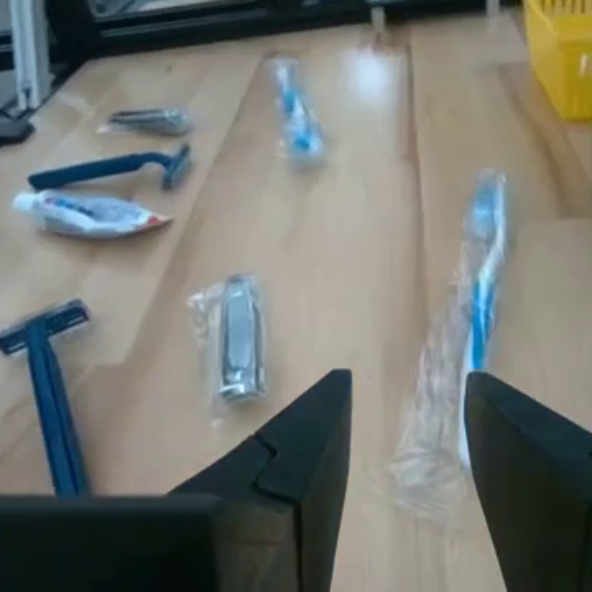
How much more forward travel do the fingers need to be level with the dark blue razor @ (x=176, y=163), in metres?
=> Estimated 0.260 m.
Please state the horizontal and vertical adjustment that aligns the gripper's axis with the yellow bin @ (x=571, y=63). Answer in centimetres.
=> Go 10.9 cm right and 7.6 cm up.
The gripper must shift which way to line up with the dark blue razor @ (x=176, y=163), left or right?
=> Looks like left.
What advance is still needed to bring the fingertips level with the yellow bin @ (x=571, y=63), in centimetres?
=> 24.3 cm more.
